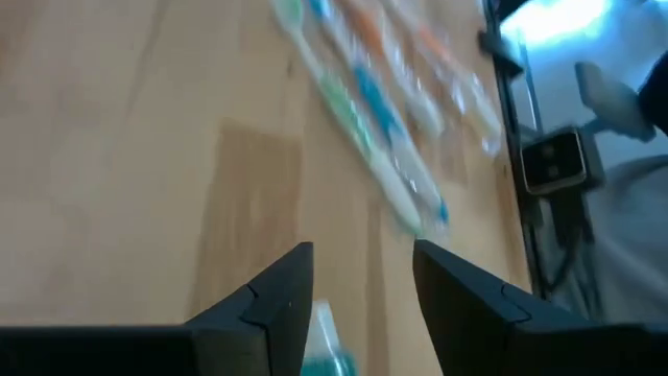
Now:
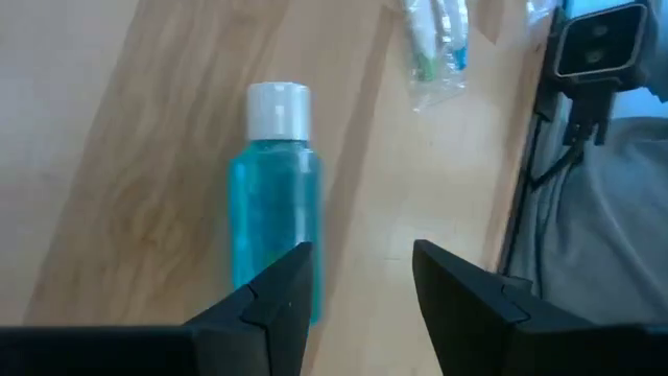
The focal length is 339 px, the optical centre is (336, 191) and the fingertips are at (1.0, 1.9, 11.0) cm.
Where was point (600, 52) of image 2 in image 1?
[556, 167]
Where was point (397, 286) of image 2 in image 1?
out of view
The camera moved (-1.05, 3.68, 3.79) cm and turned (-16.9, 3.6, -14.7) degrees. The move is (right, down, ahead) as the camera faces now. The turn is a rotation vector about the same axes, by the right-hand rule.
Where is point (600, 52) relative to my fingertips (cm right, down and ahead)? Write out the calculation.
Match in image 1: (556, 167)
Lens distortion: small
Without the rotation = (556, 167) rotated by (16.9, -3.6, 14.7) degrees = (547, 122)
Shift in y = 122 − 52 = 70 px
Pixels from centre = 122 − 191 = -69 px
Depth = (focal length × move down − pixels from centre × move ahead) / shift = (339 × 3.68 − (-69) × 3.79) / 70 = (1247.52 − (-261.51)) / 70 = 1509.03 / 70 = 21.6 cm
Right of the camera ≈ 17.1 cm
Down from the camera ≈ -8.9 cm
Offset = (right, down, depth) − fingertips = (17.1, -8.9, 21.6) − (1.0, 1.9, 11.0) = (16.1, -10.8, 10.6) cm
Between the fingers? no
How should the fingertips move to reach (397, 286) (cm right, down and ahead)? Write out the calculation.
Match in image 1: out of view, so can't triangulate
Depth by eye ≈ 17.8 cm
Right of the camera = (x − centre x) × depth / focal length = (397 − 336) × 17.8 / 339 = 3.2 cm
Down from the camera = (y − centre y) × depth / focal length = (286 − 191) × 17.8 / 339 = 5.0 cm
Offset = (right, down, depth) − fingertips = (3.2, 5.0, 17.8) − (1.0, 1.9, 11.0) = (2.2, 3.1, 6.8) cm
Between the fingers? no
